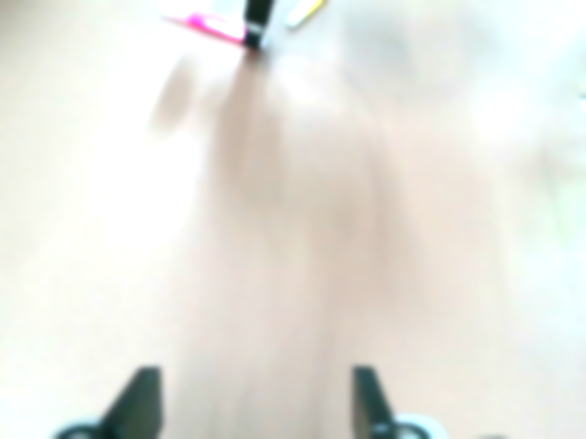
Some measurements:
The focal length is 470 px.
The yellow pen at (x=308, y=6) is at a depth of 69 cm.
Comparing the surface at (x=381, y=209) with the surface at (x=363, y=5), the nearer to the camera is the surface at (x=381, y=209).
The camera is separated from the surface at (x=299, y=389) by 36 cm.
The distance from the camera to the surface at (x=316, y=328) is 40 cm.
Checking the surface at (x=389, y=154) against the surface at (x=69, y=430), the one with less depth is the surface at (x=69, y=430).
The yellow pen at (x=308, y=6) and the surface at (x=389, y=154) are 29 cm apart.
